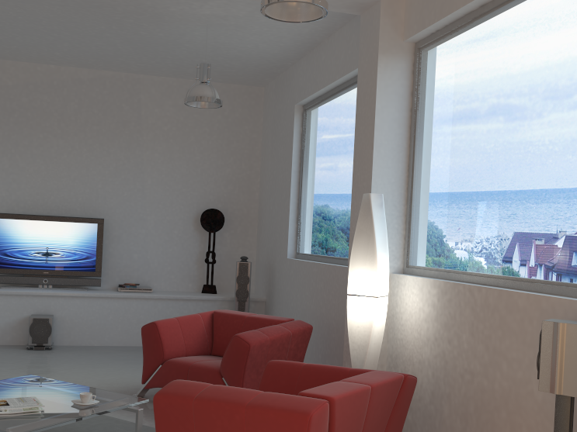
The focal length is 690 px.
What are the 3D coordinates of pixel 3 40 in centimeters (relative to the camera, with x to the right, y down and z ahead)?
(-321, -198, 770)

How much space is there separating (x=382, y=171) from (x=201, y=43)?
3121mm

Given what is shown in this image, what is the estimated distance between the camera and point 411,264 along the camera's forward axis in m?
5.34

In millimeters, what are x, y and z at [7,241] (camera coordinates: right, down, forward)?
(-3464, 314, 8334)

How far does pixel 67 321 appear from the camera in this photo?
8.18m

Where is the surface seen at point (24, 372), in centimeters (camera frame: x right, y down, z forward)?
(-256, 152, 652)

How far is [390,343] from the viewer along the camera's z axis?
5318 mm

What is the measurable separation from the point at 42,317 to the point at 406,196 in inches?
183

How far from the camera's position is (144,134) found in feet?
29.8

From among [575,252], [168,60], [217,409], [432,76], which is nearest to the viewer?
[217,409]

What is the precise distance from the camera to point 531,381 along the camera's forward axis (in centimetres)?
368

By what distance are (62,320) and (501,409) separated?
5.80 meters

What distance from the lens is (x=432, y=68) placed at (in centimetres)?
522

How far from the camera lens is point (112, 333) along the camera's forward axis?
8337mm

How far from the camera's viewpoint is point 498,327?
3.99 meters

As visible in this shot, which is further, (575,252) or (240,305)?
(240,305)

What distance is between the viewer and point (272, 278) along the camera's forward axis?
8603mm

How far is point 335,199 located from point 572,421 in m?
4.07

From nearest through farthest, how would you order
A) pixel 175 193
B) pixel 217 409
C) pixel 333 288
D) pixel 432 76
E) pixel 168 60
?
pixel 217 409
pixel 432 76
pixel 333 288
pixel 168 60
pixel 175 193

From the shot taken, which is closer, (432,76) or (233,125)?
(432,76)

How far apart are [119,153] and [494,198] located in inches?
231

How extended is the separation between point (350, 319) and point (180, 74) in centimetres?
518

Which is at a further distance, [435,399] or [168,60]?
[168,60]
